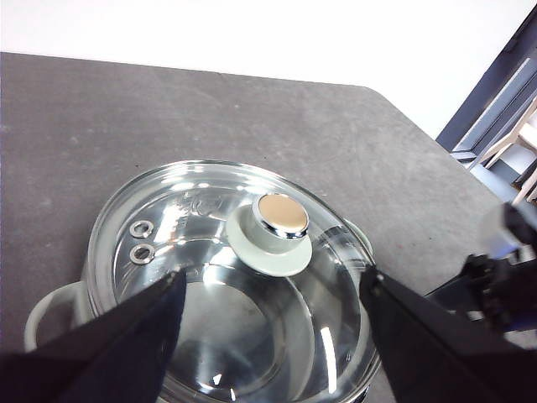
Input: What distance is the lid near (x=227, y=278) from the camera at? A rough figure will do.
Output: That's 41cm.
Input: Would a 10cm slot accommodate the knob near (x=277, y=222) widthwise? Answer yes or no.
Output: yes
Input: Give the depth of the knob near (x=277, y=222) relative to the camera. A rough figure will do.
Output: That's 26cm.
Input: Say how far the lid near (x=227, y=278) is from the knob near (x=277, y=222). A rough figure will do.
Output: approx 17cm
